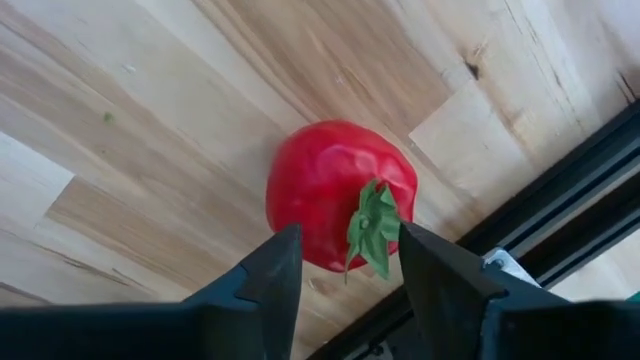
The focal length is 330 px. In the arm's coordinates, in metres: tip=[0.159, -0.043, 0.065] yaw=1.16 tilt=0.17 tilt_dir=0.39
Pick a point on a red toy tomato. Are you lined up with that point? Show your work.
Red toy tomato: pixel (343, 179)
Spot straight below the gripper: (346, 205)
Offset right in the picture ≈ -0.001 m
Offset up in the picture ≈ 0.009 m
Picture right, in the arm's axes = (cos(yaw), sin(yaw)) = (cos(1.16), sin(1.16)) = (0.399, 0.917)
Picture up, in the arm's axes = (-sin(yaw), cos(yaw)) = (-0.917, 0.399)
Move = offset right · picture right + offset up · picture up = -0.001 · (0.399, 0.917) + 0.009 · (-0.917, 0.399) = (-0.009, 0.003) m
New position = tip + move = (0.159, -0.043) + (-0.009, 0.003) = (0.150, -0.040) m
Distance to move = √((-0.009)² + 0.003²) = 0.009 m
Lined up (within 0.02 m)? 0.009 < 0.02, so yes
